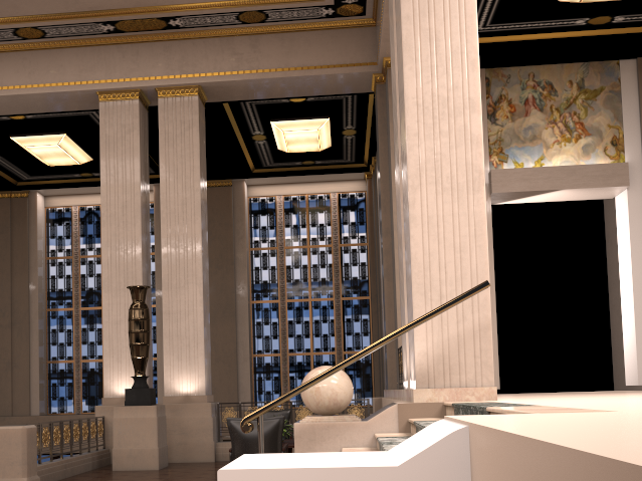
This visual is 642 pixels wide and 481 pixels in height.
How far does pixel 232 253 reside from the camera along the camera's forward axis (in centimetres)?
2162

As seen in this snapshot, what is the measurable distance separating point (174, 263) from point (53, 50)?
4.26m

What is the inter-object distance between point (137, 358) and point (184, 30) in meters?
5.71

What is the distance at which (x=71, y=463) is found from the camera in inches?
472

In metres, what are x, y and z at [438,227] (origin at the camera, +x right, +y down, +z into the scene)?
(1.07, -0.11, 8.27)

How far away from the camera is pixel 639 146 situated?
589 inches

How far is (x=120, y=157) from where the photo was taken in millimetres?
15165

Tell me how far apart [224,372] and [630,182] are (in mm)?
10443

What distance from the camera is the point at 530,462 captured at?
214 centimetres

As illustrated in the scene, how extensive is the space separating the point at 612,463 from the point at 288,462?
7.01 ft

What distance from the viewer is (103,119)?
15280mm

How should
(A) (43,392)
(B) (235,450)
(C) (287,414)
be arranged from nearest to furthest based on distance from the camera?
(B) (235,450)
(C) (287,414)
(A) (43,392)

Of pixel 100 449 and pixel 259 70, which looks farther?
pixel 259 70

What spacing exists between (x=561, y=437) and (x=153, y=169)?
19.7 metres

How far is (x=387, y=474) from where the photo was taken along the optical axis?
126 inches

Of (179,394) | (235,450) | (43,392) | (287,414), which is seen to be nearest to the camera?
(235,450)

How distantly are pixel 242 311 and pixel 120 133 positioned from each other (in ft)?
24.1

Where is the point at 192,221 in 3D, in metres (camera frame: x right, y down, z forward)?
(-2.17, -0.32, 14.94)

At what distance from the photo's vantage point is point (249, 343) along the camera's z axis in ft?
70.3

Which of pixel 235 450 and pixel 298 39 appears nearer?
pixel 235 450

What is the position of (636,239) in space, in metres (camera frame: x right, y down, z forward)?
(5.04, 0.01, 14.72)

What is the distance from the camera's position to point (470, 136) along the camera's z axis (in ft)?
27.6

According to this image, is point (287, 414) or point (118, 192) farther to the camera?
point (118, 192)
